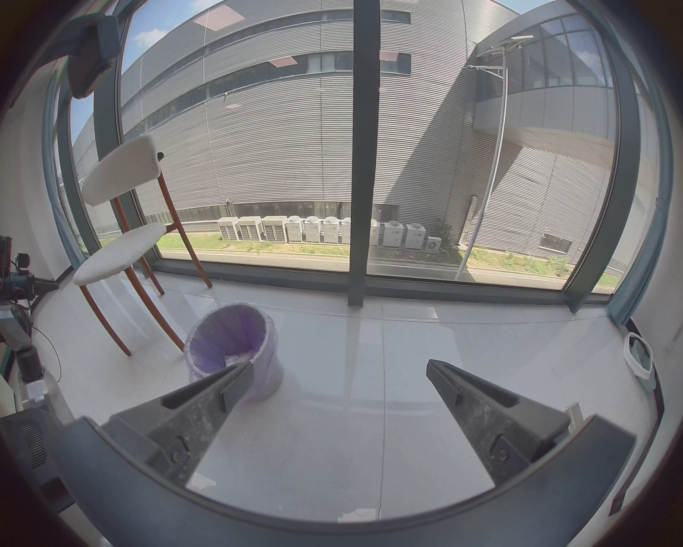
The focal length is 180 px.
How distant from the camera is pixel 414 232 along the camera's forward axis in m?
0.738

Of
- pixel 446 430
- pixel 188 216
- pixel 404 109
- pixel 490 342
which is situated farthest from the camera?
pixel 188 216

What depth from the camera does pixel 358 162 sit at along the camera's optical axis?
45.8cm

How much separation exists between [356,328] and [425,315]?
31.0 centimetres

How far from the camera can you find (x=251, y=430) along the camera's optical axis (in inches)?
15.66

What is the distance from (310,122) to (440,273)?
845 millimetres

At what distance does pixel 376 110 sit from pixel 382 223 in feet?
1.407

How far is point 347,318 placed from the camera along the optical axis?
0.741 metres

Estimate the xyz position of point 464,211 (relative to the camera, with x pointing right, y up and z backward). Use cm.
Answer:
(50.7, 25.4, -64.6)

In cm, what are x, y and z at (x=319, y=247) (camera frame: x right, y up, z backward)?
(-9.7, 12.1, -84.1)

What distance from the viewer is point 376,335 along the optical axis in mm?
674

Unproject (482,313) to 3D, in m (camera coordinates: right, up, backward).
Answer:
(0.678, -0.186, -0.735)

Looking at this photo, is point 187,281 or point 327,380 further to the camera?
point 187,281

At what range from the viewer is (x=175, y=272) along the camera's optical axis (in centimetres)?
96.9

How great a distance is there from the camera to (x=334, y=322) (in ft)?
2.384

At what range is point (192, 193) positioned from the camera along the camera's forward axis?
2.395 ft

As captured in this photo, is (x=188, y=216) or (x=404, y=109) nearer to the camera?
(x=404, y=109)

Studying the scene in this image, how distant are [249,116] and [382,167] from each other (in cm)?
54.2

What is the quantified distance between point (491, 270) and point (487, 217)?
297 mm

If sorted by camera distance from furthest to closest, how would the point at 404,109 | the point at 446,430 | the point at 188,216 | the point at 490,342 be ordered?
the point at 188,216 → the point at 490,342 → the point at 404,109 → the point at 446,430

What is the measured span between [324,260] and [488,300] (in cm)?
86.5

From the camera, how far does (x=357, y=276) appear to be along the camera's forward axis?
2.262 ft

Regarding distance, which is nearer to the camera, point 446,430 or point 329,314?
point 446,430
